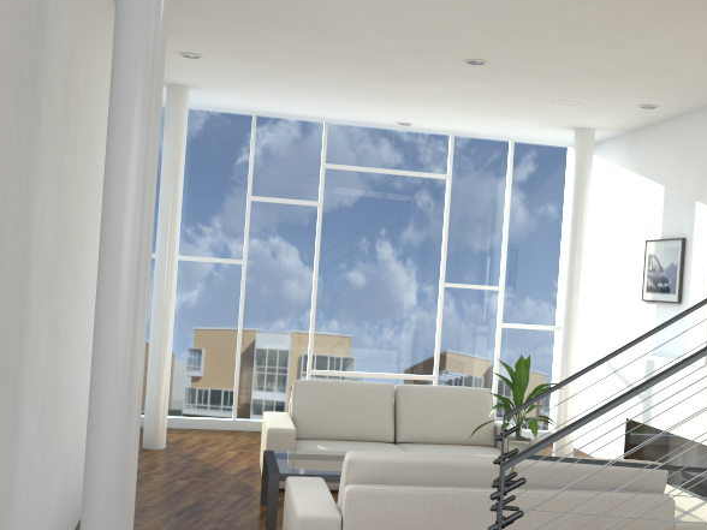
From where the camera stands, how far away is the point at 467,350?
8.51m

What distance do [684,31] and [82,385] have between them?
3089mm

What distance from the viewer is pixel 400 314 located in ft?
27.7

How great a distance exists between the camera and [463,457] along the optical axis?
3.97 meters

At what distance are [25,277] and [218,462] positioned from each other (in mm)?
3866

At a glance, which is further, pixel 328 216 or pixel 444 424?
pixel 328 216

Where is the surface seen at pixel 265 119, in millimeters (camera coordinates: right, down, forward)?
(-669, -1114, 8297)

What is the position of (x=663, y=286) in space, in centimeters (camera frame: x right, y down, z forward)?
(201, 14, 679)

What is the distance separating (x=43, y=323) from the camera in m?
3.51

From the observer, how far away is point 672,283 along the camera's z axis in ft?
21.8

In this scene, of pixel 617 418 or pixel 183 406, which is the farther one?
pixel 183 406

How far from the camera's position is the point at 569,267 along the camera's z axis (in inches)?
298

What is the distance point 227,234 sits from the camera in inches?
325

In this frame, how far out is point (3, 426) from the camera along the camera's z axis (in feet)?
9.50

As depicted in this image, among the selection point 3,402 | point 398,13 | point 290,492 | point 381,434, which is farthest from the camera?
point 381,434

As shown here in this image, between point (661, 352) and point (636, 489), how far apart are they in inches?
113

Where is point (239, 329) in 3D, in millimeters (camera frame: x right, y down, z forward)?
(-858, 497, 8229)

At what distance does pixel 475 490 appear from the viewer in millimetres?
3902

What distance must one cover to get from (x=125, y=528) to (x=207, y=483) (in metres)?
2.99

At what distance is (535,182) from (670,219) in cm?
192

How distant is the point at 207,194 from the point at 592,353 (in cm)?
317

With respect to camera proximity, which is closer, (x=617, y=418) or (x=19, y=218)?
(x=19, y=218)

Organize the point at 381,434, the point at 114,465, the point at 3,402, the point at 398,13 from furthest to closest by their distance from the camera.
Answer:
the point at 381,434, the point at 398,13, the point at 114,465, the point at 3,402
